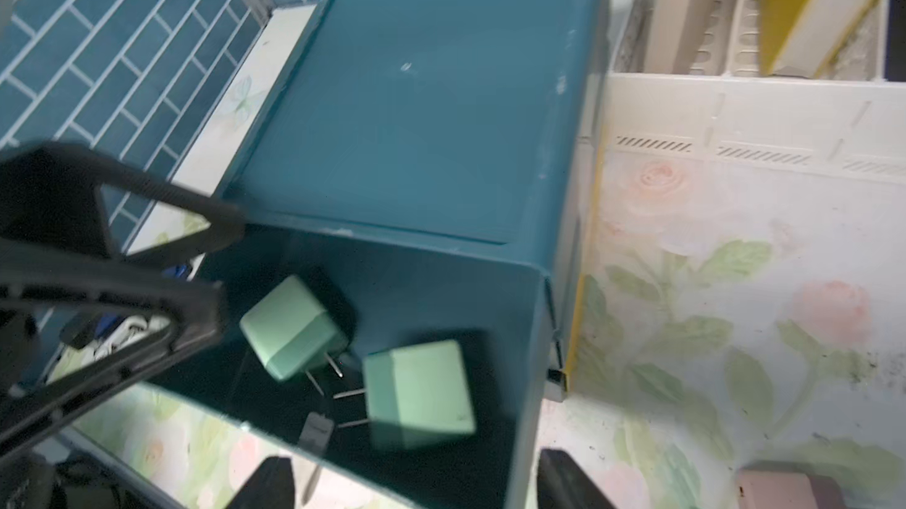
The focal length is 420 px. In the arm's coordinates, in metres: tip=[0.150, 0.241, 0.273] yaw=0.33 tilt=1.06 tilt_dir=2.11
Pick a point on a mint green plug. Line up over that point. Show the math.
Mint green plug: at (428, 389)
Where the gripper would land: (533, 497)
Error right in the image ~ -0.020 m
Error up in the image ~ 0.034 m
Image right, in the arm's axes = (cos(yaw), sin(yaw)) = (cos(0.33), sin(0.33)) = (0.946, 0.324)
Image up, in the arm's axes = (-sin(yaw), cos(yaw)) = (-0.324, 0.946)
Move = error right * image right + error up * image up = -0.020 * (0.946, 0.324) + 0.034 * (-0.324, 0.946) = (-0.030, 0.026) m
Goal = tip + move = (0.150, 0.241) + (-0.030, 0.026) = (0.120, 0.267) m
Distance to move = sqrt((-0.030)**2 + 0.026**2) = 0.040 m
Already lined up (within 0.02 m)? 0.040 >= 0.02, so no
